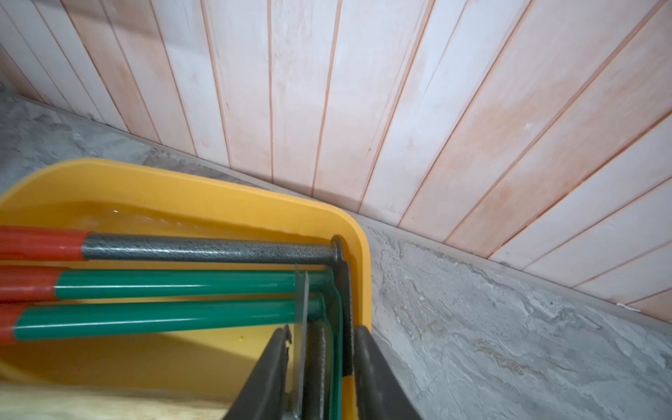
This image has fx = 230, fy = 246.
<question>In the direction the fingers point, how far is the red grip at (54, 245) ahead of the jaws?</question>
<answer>~0.090 m</answer>
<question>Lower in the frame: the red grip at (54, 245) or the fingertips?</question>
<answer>the fingertips</answer>
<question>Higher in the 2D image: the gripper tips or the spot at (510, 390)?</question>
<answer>the gripper tips</answer>
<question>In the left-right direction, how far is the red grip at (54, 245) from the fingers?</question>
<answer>left: 0.216 m</answer>
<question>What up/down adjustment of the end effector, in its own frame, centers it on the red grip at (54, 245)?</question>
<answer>down: 0.022 m</answer>
